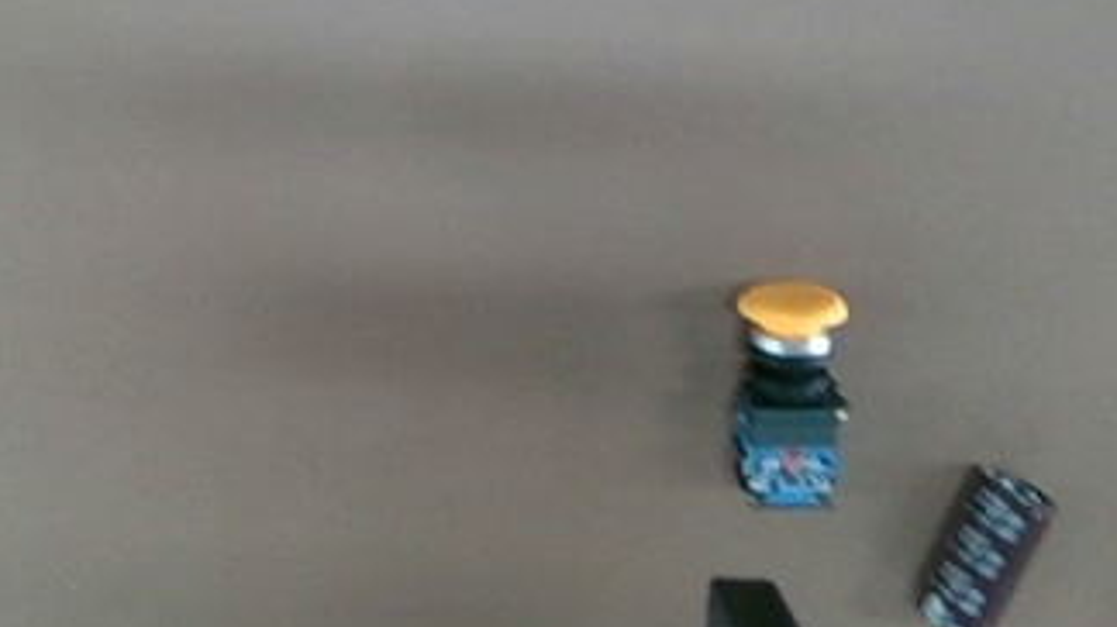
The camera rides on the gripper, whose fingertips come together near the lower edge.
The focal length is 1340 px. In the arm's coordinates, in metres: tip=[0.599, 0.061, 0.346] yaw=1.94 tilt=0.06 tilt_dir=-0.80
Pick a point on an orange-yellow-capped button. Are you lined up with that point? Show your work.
Orange-yellow-capped button: at (794, 311)
Going straight down, the gripper lands at: (426, 156)
Error right in the image ~ 0.134 m
Error up in the image ~ -0.053 m
Image right, in the arm's axes = (cos(yaw), sin(yaw)) = (cos(1.94), sin(1.94)) = (-0.361, 0.933)
Image up, in the arm's axes = (-sin(yaw), cos(yaw)) = (-0.933, -0.361)
Move = error right * image right + error up * image up = 0.134 * (-0.361, 0.933) + (-0.053) * (-0.933, -0.361) = (0.001, 0.144) m
Target = tip + move = (0.599, 0.061) + (0.001, 0.144) = (0.600, 0.205) m
Distance to move = sqrt(0.001**2 + 0.144**2) = 0.144 m
Lined up (within 0.02 m)? 0.144 >= 0.02, so no
